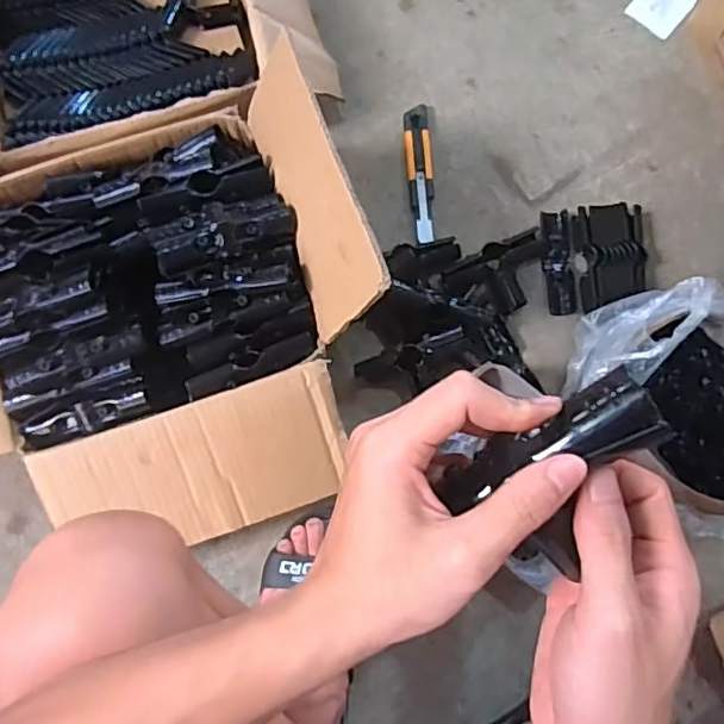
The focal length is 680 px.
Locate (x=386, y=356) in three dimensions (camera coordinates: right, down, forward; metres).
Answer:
(0.028, -0.006, 0.771)

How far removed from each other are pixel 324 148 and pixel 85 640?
0.424 metres

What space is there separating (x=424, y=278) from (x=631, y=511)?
523mm

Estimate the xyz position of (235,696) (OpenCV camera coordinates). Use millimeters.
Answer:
(-54, 141, 287)

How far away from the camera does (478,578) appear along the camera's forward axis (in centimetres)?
26.9

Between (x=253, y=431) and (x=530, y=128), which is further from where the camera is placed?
(x=530, y=128)

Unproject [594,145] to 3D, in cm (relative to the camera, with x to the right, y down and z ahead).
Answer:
(29.7, -27.6, 86.6)

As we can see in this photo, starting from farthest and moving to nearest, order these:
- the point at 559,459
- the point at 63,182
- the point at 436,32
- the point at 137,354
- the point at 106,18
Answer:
1. the point at 436,32
2. the point at 106,18
3. the point at 63,182
4. the point at 137,354
5. the point at 559,459

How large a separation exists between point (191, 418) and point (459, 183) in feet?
1.456

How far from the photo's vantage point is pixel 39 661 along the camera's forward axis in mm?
339

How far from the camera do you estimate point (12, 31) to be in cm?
82.3

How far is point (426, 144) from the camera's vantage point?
33.79 inches

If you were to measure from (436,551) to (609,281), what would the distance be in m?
0.616

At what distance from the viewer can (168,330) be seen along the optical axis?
65.1cm

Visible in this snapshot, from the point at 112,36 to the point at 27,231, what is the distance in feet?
0.982

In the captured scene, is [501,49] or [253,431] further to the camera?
[501,49]

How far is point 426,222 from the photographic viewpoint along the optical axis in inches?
32.90

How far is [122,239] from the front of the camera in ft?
2.193

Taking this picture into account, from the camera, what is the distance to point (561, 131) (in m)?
0.874

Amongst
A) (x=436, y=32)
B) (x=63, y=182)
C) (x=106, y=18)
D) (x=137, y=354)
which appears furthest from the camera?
(x=436, y=32)

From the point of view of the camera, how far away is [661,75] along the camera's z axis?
0.890 metres

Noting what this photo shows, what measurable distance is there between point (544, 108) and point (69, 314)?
636 millimetres

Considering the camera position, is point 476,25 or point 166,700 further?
point 476,25
